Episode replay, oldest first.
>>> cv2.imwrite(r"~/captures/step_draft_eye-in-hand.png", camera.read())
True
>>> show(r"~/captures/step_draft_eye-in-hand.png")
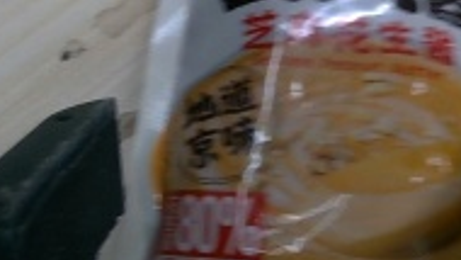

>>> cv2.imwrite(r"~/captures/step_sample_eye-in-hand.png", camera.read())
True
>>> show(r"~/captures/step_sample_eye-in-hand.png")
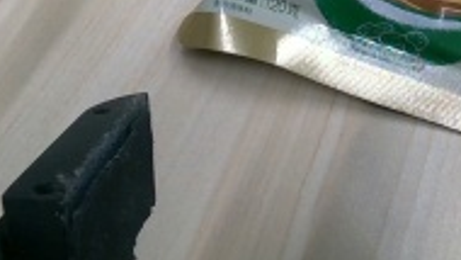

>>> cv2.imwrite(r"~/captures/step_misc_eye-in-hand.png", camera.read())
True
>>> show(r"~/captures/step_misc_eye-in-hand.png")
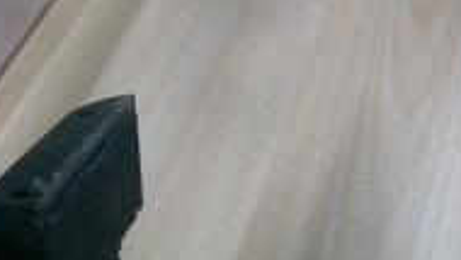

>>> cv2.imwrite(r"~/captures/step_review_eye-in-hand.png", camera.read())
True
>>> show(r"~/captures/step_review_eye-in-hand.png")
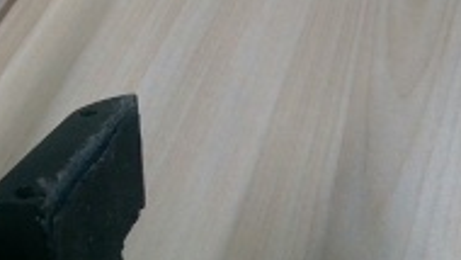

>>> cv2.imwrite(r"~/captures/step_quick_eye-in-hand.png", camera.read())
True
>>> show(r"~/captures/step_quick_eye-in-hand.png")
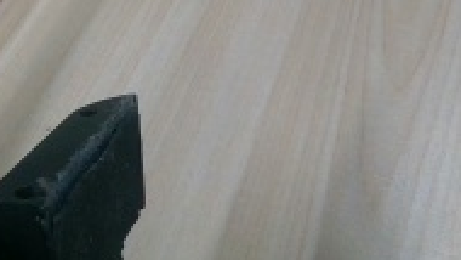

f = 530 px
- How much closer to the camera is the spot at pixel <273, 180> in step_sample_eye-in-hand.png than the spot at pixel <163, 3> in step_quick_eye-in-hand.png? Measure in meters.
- 0.032 m
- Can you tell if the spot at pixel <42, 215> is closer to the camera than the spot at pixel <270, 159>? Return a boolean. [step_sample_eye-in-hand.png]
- true
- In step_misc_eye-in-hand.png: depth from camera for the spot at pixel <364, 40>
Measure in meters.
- roughly 0.187 m
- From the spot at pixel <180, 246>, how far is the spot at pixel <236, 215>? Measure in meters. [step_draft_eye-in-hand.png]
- roughly 0.013 m
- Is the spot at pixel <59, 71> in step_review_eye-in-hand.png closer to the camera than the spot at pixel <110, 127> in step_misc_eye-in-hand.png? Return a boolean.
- false
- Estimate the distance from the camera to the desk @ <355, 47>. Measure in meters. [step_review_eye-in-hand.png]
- roughly 0.174 m
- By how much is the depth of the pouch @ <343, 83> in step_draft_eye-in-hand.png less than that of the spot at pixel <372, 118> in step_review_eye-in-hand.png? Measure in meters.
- 0.053 m
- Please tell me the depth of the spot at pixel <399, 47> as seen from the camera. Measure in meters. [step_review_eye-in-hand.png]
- roughly 0.174 m
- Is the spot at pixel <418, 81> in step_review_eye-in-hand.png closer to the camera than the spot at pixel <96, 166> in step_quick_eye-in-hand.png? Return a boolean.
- false
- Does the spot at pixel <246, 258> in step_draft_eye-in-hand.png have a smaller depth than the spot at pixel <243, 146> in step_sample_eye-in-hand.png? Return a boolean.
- true
